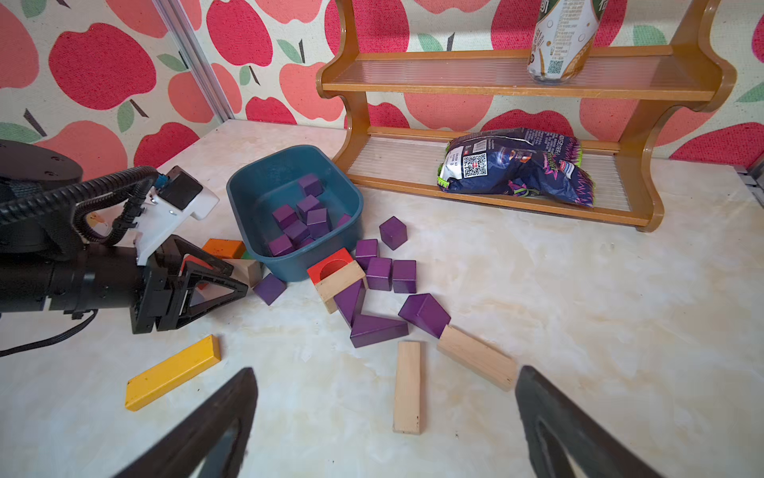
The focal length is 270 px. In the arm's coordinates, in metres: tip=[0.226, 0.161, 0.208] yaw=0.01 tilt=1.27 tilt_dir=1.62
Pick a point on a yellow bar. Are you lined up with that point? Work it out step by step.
Yellow bar: at (187, 364)
Spot straight below the gripper: (412, 468)
Error right in the picture ≈ -0.246 m
Error up in the picture ≈ 0.083 m
Picture right, in the arm's axes = (cos(yaw), sin(yaw)) = (cos(0.01), sin(0.01)) = (1.000, 0.010)
Picture up, in the arm's axes = (-sin(yaw), cos(yaw)) = (-0.010, 1.000)
Move = error right × picture right + error up × picture up = -0.246 × (1.000, 0.010) + 0.083 × (-0.010, 1.000) = (-0.247, 0.081) m
New position = tip + move = (0.226, 0.161) + (-0.247, 0.081) = (-0.021, 0.242) m
Distance to move = √((-0.247)² + 0.081²) = 0.260 m
Lined up (within 0.02 m)? 0.260 ≥ 0.02, so no
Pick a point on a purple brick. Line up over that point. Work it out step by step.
Purple brick: at (423, 311)
Spot straight below the gripper: (412, 468)
Error right in the picture ≈ 0.022 m
Error up in the picture ≈ 0.124 m
Picture right, in the arm's axes = (cos(yaw), sin(yaw)) = (cos(0.01), sin(0.01)) = (1.000, 0.010)
Picture up, in the arm's axes = (-sin(yaw), cos(yaw)) = (-0.010, 1.000)
Move = error right × picture right + error up × picture up = 0.022 × (1.000, 0.010) + 0.124 × (-0.010, 1.000) = (0.021, 0.124) m
New position = tip + move = (0.226, 0.161) + (0.021, 0.124) = (0.247, 0.285) m
Distance to move = √(0.021² + 0.124²) = 0.126 m
Already lined up (within 0.02 m)? 0.126 ≥ 0.02, so no
